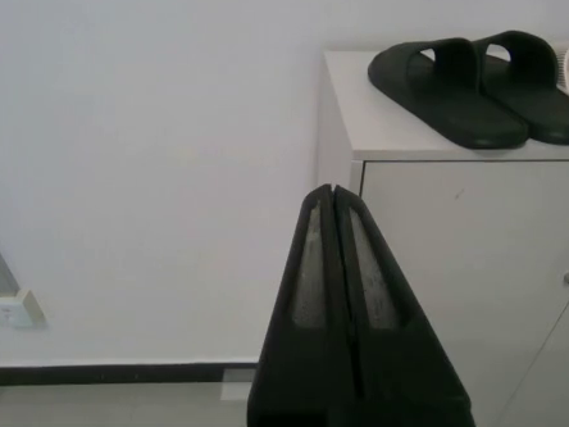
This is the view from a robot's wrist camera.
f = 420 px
is the surface at (104,375) nearer to camera compared to the surface at (453,126)
[1] No [2] Yes
[1]
How far from the camera would you say the surface at (387,201) is?
[1] 293 mm [2] 66 mm [3] 31 mm [4] 139 mm
[1]
quick q: the surface at (314,44) farther from cam than the surface at (114,217)?
[1] No [2] Yes
[1]
Distance of the surface at (420,153) from the lens?
[1] 130 mm [2] 273 mm [3] 188 mm
[2]
Tell me how far it is between the surface at (114,217) and the surface at (314,44).
[1] 356 mm [2] 538 mm [3] 236 mm
[1]
Report the depth value at the surface at (251,318).
[1] 474 mm [2] 726 mm
[2]
